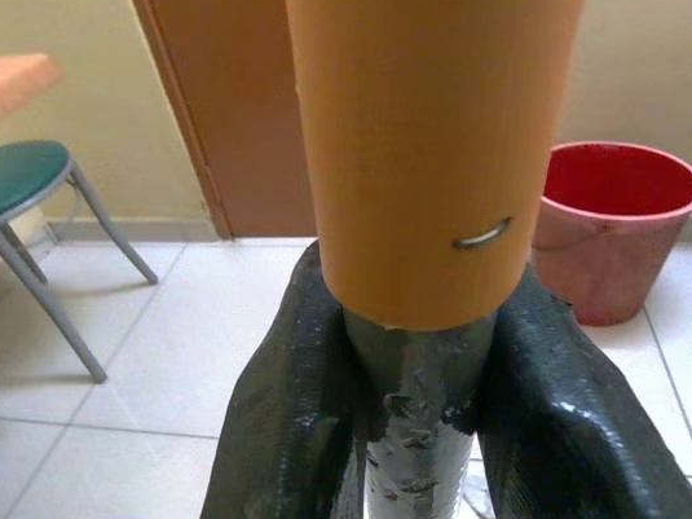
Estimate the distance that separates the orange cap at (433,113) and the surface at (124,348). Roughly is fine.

50 in

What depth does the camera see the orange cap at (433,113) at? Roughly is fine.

2 in

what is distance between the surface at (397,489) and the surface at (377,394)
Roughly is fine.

1 in

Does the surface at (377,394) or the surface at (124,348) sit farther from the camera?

the surface at (124,348)

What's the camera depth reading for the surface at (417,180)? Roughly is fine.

2 in

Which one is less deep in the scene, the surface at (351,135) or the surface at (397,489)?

the surface at (351,135)

